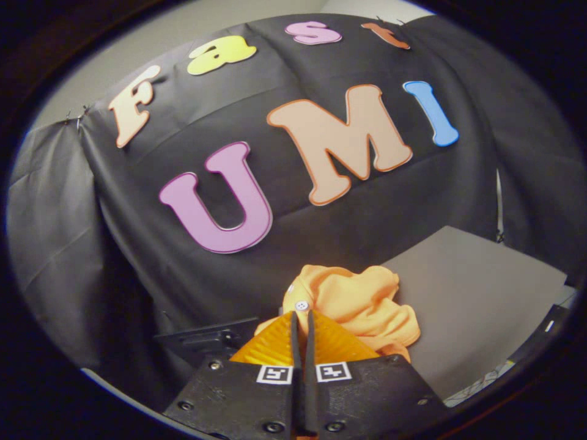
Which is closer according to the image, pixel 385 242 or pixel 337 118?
pixel 337 118

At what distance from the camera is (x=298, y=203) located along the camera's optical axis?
499 mm

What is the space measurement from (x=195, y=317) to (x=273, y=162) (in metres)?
0.620

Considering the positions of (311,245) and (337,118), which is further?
(311,245)

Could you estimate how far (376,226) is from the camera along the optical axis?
0.522 m

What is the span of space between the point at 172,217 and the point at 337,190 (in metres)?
0.457

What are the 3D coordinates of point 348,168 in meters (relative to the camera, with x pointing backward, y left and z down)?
(-0.473, -0.135, -0.147)

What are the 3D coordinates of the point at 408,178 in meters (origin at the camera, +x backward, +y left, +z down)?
(-0.491, -0.321, -0.138)

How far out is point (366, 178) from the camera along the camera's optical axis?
0.482 meters

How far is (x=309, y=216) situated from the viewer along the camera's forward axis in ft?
1.672

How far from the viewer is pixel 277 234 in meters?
0.519

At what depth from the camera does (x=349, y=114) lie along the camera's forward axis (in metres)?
0.432

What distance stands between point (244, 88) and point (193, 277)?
2.065 ft

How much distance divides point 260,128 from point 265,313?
2.002ft

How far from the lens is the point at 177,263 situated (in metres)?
0.520

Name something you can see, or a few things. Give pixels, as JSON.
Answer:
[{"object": "desk", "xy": [477, 293]}, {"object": "orange garment", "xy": [358, 302]}]

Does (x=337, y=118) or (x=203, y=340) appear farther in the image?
(x=337, y=118)

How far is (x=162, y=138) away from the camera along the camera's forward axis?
0.425m
